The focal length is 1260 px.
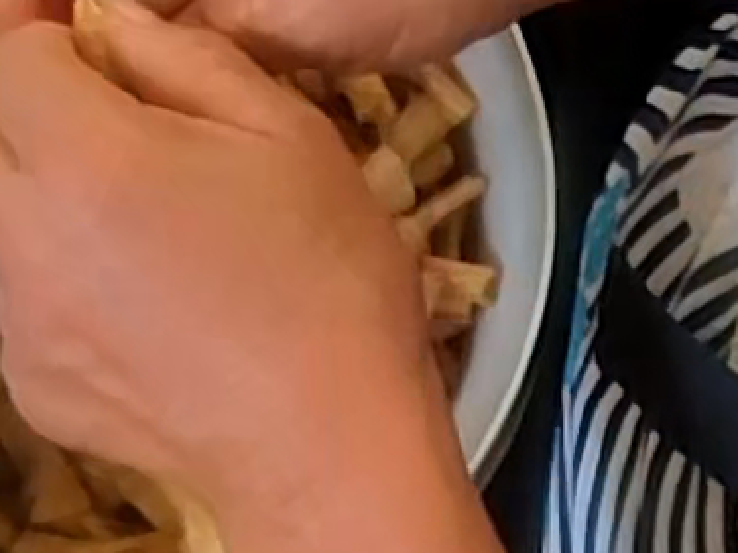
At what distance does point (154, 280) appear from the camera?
0.785 feet

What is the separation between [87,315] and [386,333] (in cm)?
5.8

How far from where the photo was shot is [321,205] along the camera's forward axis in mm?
247

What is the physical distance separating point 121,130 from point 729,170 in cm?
15.9

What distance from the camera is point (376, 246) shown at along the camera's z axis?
24.9 centimetres

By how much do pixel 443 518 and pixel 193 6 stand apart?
4.80 inches

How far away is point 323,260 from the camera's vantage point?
0.243 meters

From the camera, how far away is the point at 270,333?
0.781 ft

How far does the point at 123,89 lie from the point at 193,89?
0.015 meters

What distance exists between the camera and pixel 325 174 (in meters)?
0.250

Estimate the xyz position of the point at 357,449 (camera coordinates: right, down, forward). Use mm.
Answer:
(-2, 32, 236)

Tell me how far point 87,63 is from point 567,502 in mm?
183

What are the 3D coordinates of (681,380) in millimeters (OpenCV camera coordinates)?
(68, 22, 281)

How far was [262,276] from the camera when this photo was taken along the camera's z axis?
0.240 m

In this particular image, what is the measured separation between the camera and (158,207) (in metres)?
0.241

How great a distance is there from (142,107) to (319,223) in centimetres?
4.3

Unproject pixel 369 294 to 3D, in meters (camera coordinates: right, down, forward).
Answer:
(0.000, 0.003, 0.244)

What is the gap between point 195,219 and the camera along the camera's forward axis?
0.241 metres

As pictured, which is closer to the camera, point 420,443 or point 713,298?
point 420,443
